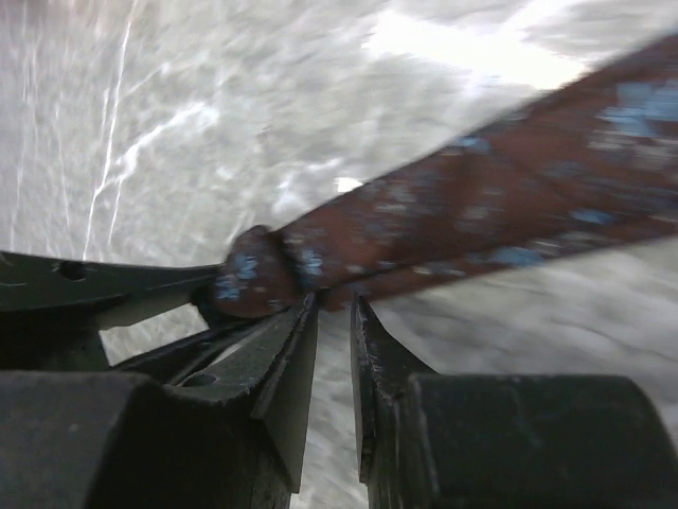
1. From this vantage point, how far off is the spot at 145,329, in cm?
29.7 centimetres
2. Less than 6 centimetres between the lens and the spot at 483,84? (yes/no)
No
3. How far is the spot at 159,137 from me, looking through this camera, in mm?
235 millimetres
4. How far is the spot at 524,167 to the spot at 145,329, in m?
0.279 metres
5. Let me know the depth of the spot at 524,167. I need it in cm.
11.1 centimetres
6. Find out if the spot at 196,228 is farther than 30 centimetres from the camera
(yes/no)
No
